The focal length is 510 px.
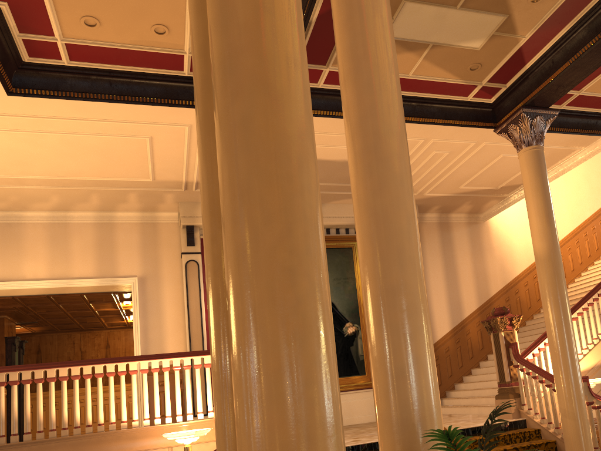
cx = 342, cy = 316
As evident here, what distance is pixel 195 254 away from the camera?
10341 millimetres

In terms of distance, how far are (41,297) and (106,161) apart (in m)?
3.71

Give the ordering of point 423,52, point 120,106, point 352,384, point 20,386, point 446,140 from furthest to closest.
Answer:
point 20,386, point 352,384, point 446,140, point 120,106, point 423,52

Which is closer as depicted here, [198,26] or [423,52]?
[198,26]

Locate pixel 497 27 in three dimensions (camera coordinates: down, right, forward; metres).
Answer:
(-3.34, 1.77, 5.89)

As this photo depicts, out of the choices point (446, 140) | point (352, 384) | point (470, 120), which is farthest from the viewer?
point (352, 384)

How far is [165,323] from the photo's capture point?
1025 centimetres

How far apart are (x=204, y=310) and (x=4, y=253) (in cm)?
379

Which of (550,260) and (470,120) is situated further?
(470,120)

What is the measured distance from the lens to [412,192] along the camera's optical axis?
2828mm

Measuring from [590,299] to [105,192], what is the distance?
8.89 m

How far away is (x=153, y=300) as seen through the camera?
1026 centimetres

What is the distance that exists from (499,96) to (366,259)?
19.1 ft

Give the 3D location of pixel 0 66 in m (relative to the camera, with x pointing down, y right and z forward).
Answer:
(-2.57, -3.54, 5.24)

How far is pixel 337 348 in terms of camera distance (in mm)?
11025

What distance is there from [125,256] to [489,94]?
732 cm

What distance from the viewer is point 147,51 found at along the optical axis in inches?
223

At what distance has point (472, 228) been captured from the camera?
42.5ft

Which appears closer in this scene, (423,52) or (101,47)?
(101,47)

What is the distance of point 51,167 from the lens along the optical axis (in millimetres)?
8194

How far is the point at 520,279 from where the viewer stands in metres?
13.1

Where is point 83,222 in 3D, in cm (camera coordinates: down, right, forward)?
(-185, -512, 1009)

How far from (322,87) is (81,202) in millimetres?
5598
